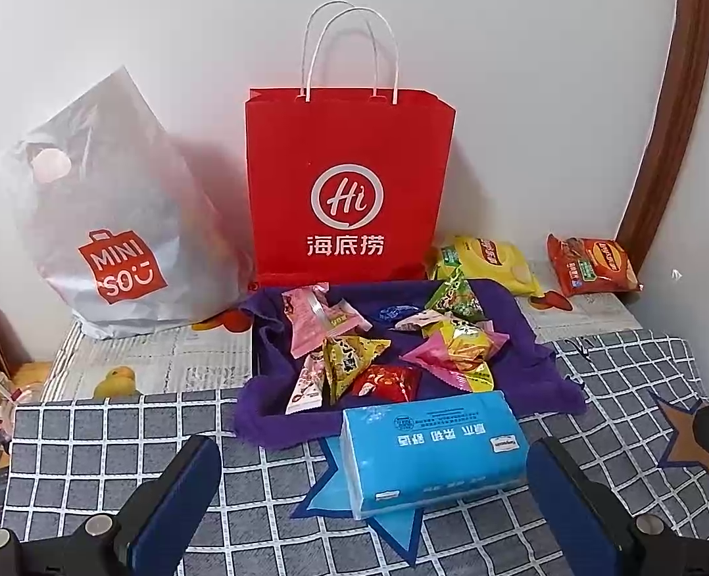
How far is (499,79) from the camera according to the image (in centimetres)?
50.2

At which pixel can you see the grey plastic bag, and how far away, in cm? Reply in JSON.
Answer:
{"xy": [117, 214], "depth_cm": 36.5}

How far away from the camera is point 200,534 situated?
10.98 inches

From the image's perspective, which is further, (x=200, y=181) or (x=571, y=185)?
(x=571, y=185)

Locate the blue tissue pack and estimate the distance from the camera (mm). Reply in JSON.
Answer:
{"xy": [434, 451], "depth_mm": 303}

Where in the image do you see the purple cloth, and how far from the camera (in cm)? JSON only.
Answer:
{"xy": [532, 371], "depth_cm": 43.6}

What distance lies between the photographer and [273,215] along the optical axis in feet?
1.527

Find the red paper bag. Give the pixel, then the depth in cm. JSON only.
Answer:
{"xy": [348, 187], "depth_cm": 45.9}

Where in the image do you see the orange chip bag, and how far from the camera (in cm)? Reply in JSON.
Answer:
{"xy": [590, 265], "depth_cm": 61.8}

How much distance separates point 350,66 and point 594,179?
464 millimetres

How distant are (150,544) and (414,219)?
0.464 meters

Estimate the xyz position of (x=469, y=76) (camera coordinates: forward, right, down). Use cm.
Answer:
(49.8, 15.7, -30.1)

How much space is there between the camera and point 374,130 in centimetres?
41.7

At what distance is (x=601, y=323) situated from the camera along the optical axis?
0.556 m

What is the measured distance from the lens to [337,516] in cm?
30.7

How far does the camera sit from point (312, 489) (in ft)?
1.070

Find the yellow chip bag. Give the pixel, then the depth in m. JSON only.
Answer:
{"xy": [485, 262], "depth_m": 0.585}

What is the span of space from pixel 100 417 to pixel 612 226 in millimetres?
889

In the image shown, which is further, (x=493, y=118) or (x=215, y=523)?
(x=493, y=118)

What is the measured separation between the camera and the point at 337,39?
17.56 inches

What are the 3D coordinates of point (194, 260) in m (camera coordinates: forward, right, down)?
(0.442, -0.185, -0.034)

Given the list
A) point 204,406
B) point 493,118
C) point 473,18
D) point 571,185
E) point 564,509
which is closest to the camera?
point 564,509

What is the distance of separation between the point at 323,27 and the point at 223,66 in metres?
0.132
